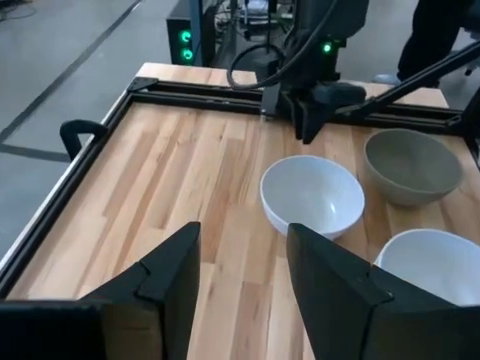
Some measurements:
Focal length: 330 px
The olive-grey bowl at [412, 165]: how wide, in inches?
6.0

